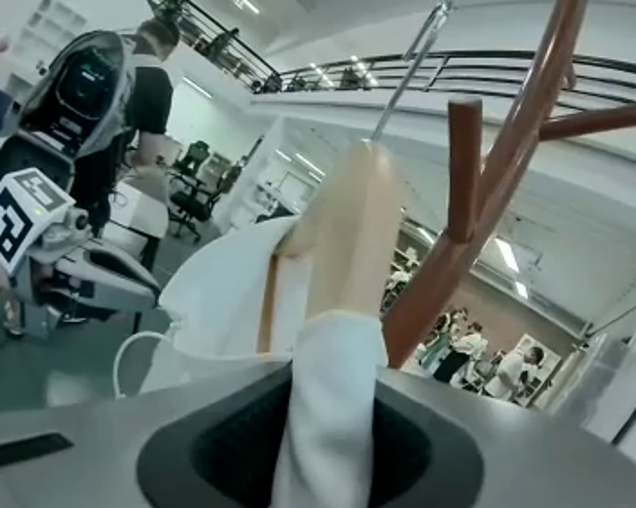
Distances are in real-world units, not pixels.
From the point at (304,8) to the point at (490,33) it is 18.1 ft.
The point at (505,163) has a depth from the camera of 0.5 ft.
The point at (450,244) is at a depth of 0.6 ft.
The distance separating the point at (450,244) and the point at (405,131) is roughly 8.7 ft.
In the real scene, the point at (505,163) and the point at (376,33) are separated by 19.9 ft, point to point.
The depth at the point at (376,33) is 14.2 ft.
